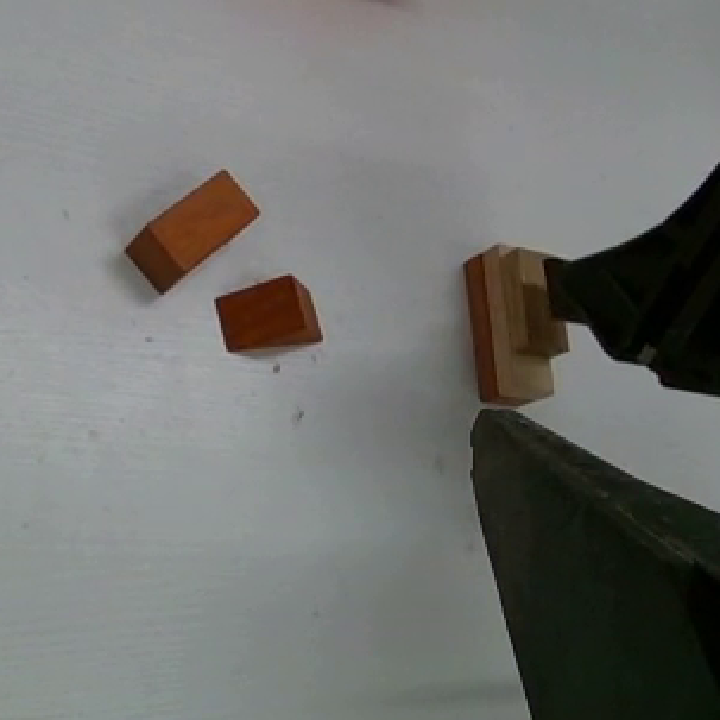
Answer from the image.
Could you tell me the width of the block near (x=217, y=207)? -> Somewhere near 1.2 inches.
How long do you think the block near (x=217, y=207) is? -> Estimated 2.6 inches.
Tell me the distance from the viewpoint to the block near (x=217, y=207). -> About 17.9 inches.
